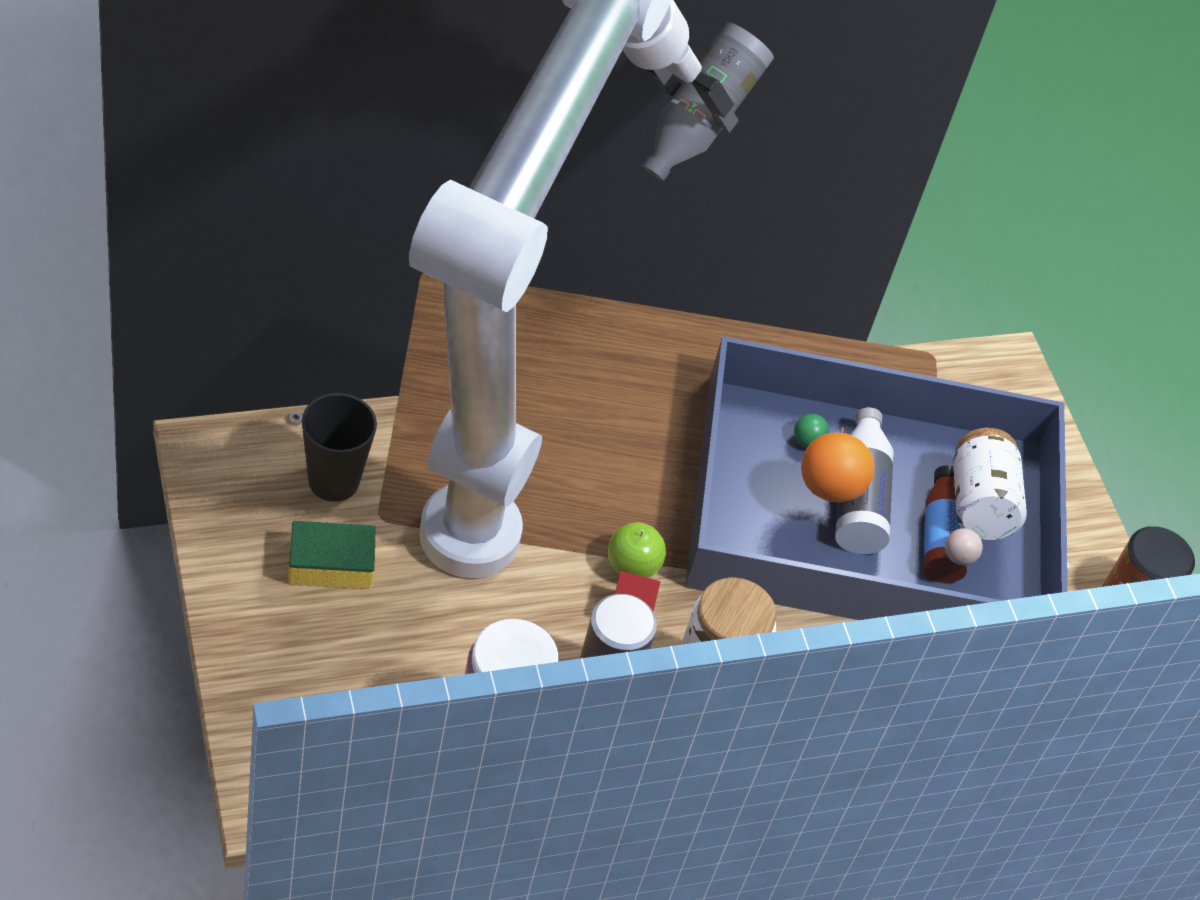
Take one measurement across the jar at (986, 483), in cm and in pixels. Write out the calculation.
True span ≈ 7.2 cm
Endpoints: (955, 487), (1022, 480)
Apparent span = √((1022 − 955)² + (487 − 480)²) = 67 px
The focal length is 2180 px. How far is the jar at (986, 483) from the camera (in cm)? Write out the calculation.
Distance from the camera = focal length × true span ÷ apparent span = 2180 × 7.2 ÷ 67 = 234.3 cm
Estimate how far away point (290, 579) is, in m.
2.27
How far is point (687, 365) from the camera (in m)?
2.54
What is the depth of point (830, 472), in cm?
233.5
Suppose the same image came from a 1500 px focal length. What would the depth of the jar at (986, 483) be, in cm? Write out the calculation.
Distance from the camera = focal length × true span ÷ apparent span = 1500 × 7.2 ÷ 67 = 161.2 cm
